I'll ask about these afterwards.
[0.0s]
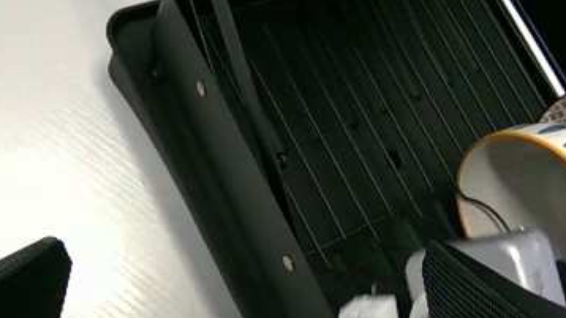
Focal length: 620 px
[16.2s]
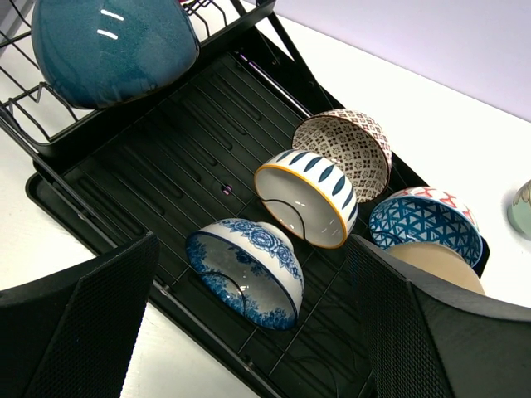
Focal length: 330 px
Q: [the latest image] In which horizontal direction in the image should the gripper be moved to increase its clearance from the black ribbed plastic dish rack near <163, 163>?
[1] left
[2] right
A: 2
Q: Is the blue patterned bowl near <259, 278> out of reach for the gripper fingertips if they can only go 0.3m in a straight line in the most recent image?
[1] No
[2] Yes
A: 1
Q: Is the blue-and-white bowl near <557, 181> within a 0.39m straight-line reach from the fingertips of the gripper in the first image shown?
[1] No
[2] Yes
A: 2
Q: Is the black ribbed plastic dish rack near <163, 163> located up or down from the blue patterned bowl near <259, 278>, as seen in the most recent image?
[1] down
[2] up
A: 2
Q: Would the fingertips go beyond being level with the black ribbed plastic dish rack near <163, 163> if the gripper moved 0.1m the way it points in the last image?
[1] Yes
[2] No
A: 2
